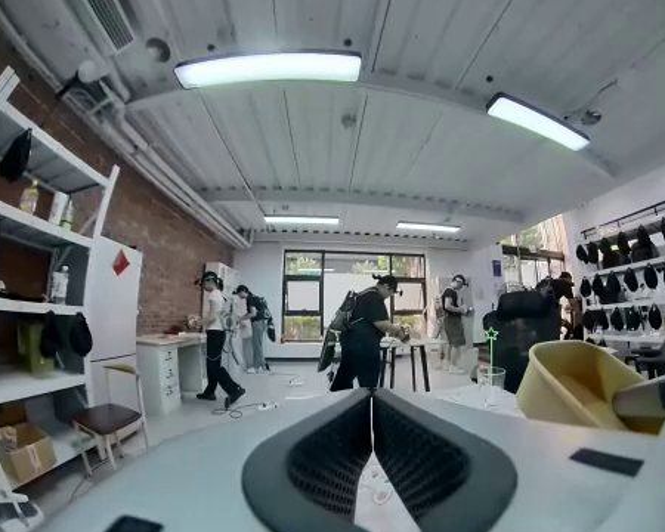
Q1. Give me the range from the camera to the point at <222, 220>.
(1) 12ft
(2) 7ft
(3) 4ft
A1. (1)

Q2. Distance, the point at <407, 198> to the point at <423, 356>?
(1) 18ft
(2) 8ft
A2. (2)

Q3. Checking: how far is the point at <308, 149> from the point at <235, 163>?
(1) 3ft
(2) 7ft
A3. (1)

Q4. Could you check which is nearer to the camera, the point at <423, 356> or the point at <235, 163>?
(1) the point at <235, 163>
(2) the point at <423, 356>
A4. (2)

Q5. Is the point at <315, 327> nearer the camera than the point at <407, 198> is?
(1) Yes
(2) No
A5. (2)

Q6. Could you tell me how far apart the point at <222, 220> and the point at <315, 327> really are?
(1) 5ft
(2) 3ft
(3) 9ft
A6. (3)

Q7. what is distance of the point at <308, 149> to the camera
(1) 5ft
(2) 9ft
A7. (2)

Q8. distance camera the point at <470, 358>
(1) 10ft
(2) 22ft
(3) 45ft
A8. (1)

